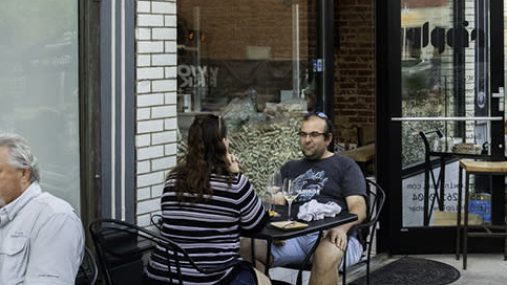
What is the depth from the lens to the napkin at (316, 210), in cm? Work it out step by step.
Opposite edges: (296, 216), (341, 208)
Real span parallel to the image plane ≈ 27.4 cm
Span in the image = sqrt((341 - 296)^2 + (216 - 208)^2) = 46 px
Focal length ≈ 890 px
Depth = focal length * real span / span in the image = 890 * 27.4 / 46 = 530.1 cm
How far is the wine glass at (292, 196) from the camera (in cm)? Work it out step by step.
Opposite edges: (290, 178), (290, 219)
Real span parallel to the image plane ≈ 25.0 cm
Span in the image = 219 - 178 = 41 px
Depth = focal length * real span / span in the image = 890 * 25.0 / 41 = 542.7 cm
